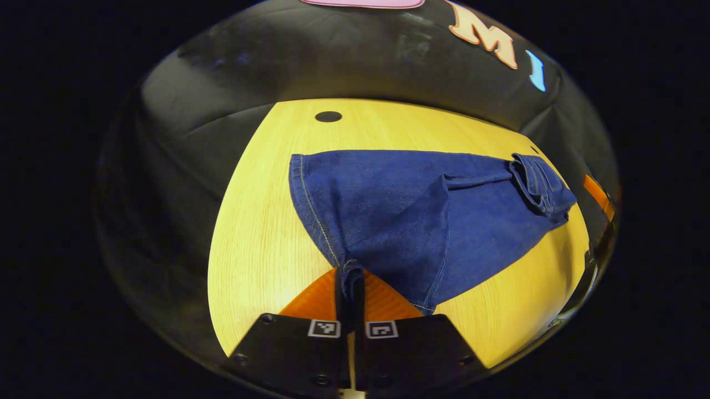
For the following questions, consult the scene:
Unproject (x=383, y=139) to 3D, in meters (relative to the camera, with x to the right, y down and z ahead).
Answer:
(0.050, -0.123, 0.283)

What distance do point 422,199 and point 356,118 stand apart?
23.8 centimetres

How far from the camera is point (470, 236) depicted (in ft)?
0.57

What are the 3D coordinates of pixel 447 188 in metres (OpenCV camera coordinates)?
(0.124, -0.022, 0.209)

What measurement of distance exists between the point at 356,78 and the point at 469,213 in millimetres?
409

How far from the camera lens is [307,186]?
20.0 cm

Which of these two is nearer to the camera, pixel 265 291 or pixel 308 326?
pixel 308 326

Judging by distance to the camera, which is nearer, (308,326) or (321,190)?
(308,326)

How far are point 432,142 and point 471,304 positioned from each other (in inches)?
12.05

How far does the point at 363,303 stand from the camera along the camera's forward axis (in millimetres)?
90

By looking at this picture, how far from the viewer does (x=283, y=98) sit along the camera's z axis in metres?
0.35

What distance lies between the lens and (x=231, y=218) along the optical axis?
7.06 inches

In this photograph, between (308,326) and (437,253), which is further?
(437,253)

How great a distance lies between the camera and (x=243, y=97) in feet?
1.00

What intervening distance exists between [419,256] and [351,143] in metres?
0.21

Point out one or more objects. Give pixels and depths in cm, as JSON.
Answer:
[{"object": "pale wooden table", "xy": [261, 233], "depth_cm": 17.3}, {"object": "cuffs", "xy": [351, 274], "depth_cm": 12.9}]

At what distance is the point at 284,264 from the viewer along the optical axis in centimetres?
15.5

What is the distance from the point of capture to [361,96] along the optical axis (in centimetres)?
38.5
